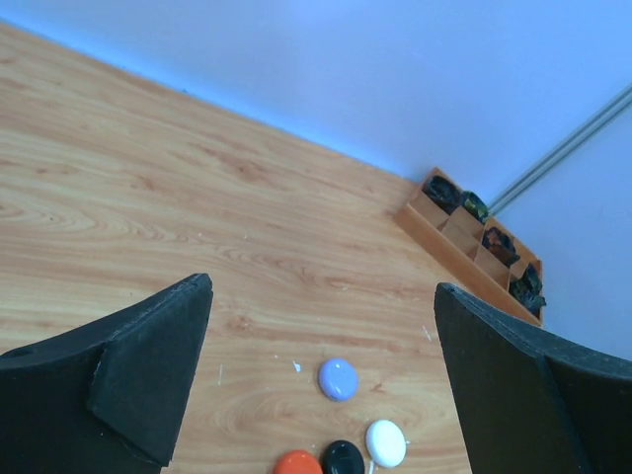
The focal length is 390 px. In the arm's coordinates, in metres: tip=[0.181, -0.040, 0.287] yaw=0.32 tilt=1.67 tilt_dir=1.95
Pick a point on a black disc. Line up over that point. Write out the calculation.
Black disc: pixel (341, 456)
Going straight down, the gripper lands at: (151, 470)
Error right in the image ~ 0.175 m
Error up in the image ~ 0.037 m
Image right, in the arm's axes = (cos(yaw), sin(yaw)) = (cos(0.32), sin(0.32)) = (0.949, 0.315)
Image up, in the arm's axes = (-sin(yaw), cos(yaw)) = (-0.315, 0.949)
Move = error right * image right + error up * image up = 0.175 * (0.949, 0.315) + 0.037 * (-0.315, 0.949) = (0.154, 0.090) m
Target = tip + move = (0.181, -0.040) + (0.154, 0.090) = (0.335, 0.050) m
Distance to move = sqrt(0.154**2 + 0.090**2) = 0.178 m
Already lined up (within 0.02 m)? 0.178 >= 0.02, so no
